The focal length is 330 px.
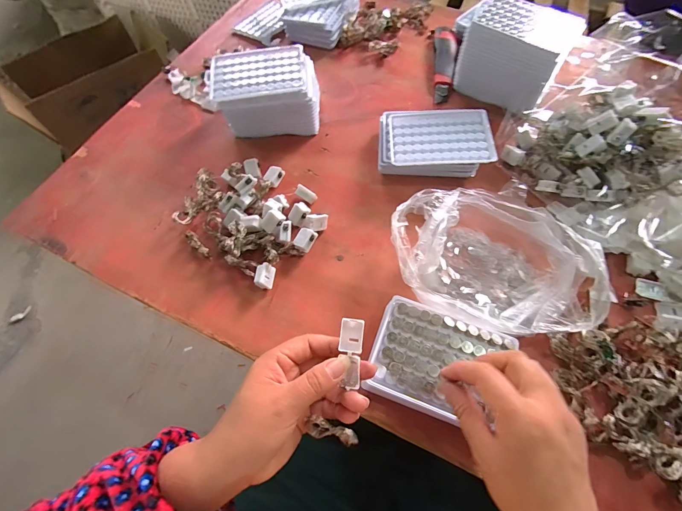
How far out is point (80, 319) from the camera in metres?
0.928

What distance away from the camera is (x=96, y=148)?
0.502 m

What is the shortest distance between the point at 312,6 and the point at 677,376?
2.356 feet

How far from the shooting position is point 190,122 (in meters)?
0.520

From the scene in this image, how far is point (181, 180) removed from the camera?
1.537 ft

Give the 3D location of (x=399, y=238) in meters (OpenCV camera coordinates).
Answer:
(0.063, -0.019, 0.358)

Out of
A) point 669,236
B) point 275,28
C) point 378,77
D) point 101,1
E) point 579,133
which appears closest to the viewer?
point 669,236

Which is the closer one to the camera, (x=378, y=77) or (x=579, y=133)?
(x=579, y=133)

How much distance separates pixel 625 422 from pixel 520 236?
20.5cm

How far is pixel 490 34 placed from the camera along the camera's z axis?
445 mm

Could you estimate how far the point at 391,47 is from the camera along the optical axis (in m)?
0.574

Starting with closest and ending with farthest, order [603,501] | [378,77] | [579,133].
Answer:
[603,501] → [579,133] → [378,77]

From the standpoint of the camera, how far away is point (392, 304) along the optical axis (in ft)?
1.137

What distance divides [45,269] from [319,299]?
103.1cm

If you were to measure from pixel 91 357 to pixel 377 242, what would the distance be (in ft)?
3.020

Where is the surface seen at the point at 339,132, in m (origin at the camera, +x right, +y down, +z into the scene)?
(-0.002, -0.186, 0.498)

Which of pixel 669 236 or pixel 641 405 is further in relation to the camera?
pixel 669 236

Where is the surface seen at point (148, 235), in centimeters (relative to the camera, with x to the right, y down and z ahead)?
(-25.1, -2.6, 42.9)

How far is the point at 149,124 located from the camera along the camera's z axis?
1.723ft

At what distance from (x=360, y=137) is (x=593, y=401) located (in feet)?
1.383

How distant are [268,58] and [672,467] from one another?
0.628 metres

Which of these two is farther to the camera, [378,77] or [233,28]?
[233,28]

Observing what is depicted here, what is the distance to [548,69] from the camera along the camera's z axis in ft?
1.393
